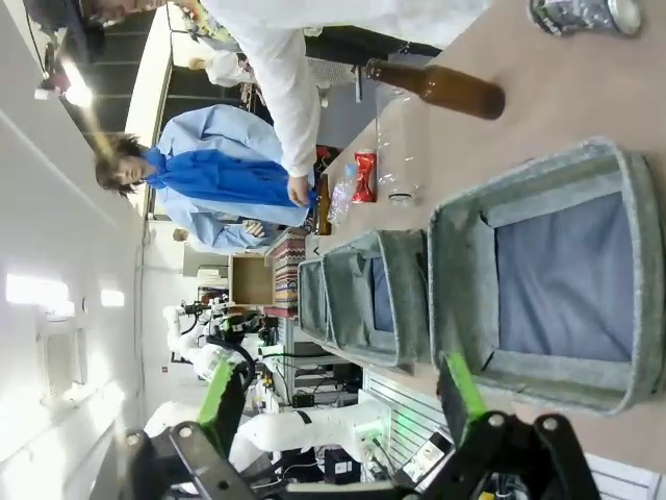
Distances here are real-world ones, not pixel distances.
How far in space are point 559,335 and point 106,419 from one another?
14.128 ft

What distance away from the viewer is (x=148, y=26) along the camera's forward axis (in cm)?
317.8

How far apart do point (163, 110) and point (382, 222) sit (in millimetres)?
4313

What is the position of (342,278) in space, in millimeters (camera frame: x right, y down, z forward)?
(21, 47, 844)

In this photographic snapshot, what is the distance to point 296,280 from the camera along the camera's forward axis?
2408 millimetres

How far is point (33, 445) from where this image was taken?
1703 millimetres

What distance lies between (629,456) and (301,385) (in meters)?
2.347

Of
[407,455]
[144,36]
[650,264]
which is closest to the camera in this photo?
[650,264]

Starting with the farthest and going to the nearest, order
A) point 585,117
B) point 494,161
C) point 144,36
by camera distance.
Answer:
point 144,36 → point 494,161 → point 585,117

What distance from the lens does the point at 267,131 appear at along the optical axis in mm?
1287

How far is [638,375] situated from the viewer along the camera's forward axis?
208 millimetres

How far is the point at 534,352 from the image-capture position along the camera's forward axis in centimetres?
38.9

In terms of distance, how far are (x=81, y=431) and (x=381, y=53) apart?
3609 millimetres

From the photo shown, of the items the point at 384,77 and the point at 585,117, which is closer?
the point at 585,117

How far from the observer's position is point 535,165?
30.6 cm

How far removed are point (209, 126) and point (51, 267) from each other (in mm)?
2310

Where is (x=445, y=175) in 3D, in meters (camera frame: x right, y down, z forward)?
(0.182, -0.133, 0.584)

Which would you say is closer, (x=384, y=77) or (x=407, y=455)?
(x=384, y=77)

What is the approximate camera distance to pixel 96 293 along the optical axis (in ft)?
11.429

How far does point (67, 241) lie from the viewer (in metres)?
2.809

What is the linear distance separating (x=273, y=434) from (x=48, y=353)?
2.353 m

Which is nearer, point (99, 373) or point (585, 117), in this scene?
point (585, 117)

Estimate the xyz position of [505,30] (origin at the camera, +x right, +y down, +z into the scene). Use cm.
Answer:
(24.0, -31.7, 42.2)
